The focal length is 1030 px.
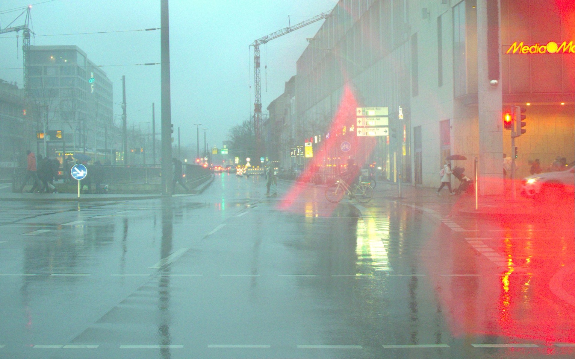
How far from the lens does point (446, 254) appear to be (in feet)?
185

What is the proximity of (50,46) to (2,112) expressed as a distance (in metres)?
3.08

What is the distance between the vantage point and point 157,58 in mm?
39544

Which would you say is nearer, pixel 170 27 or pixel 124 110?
pixel 124 110

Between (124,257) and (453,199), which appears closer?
(124,257)

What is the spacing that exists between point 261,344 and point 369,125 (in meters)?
48.9

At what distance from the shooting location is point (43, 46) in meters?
38.9

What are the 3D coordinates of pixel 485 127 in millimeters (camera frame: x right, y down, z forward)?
(9938, -2379, 50880)

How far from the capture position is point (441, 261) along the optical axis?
56.3m

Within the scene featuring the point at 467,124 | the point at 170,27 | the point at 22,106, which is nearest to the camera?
the point at 22,106

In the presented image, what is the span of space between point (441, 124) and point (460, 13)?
7.36m

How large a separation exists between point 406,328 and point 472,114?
12731mm

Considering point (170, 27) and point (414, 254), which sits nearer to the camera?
point (170, 27)

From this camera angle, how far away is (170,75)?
45.7m

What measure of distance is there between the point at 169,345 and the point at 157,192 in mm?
38182

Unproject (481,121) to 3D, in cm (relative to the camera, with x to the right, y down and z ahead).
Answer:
(972, -270, 5095)

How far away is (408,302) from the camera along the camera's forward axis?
56.3 meters

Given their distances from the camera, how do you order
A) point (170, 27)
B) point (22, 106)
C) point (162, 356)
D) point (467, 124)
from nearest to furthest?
point (162, 356)
point (22, 106)
point (170, 27)
point (467, 124)

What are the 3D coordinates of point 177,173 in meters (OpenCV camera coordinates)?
(-4.84, -0.13, 45.75)

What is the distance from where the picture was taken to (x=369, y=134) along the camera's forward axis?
56.9 metres

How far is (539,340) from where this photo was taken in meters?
8.69

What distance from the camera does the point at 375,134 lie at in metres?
56.7

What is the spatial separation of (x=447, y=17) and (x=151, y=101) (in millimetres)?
20591
